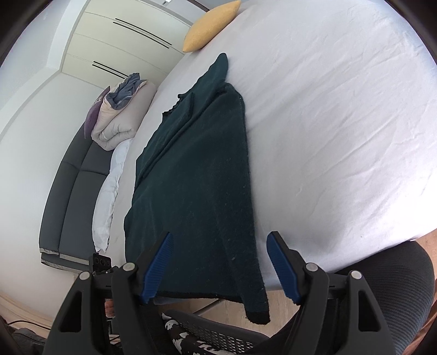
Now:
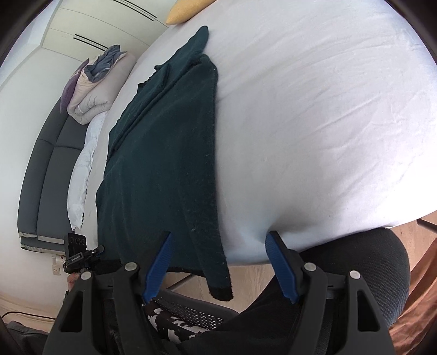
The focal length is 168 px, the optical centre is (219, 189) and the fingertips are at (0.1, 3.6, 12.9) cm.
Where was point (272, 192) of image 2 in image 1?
[308, 219]
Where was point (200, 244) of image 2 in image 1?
[240, 273]
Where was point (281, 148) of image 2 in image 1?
[314, 177]
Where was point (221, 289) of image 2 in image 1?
[258, 313]
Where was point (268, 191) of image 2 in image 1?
[304, 218]
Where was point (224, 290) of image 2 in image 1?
[261, 314]
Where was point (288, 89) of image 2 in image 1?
[315, 117]
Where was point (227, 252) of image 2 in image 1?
[265, 278]
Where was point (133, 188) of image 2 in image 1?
[165, 217]
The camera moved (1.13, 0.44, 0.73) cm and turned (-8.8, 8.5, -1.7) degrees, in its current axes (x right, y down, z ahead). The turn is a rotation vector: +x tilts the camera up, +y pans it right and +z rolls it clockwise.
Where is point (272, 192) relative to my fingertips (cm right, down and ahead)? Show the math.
Match in image 1: (308, 219)
Lens distortion: too large to triangulate
Depth by eye ≈ 11.8 cm
Right of the camera = (x - centre x) · depth / focal length = (272 - 219) · 11.8 / 168 = 3.7 cm
Down from the camera = (y - centre y) · depth / focal length = (192 - 189) · 11.8 / 168 = 0.2 cm
From the fingertips = (right, down, depth) - fingertips = (3.7, 0.2, 11.8) - (0.1, 3.6, 12.9) = (3.6, -3.4, -1.1) cm
Between the fingers? no
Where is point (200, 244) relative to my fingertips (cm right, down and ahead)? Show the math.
Match in image 1: (240, 273)
Lens distortion: too large to triangulate
Depth by eye ≈ 14.3 cm
Right of the camera ≈ -1.7 cm
Down from the camera ≈ 4.9 cm
From the fingertips = (right, down, depth) - fingertips = (-1.7, 4.9, 14.3) - (0.1, 3.6, 12.9) = (-1.8, 1.3, 1.4) cm
Between the fingers? maybe
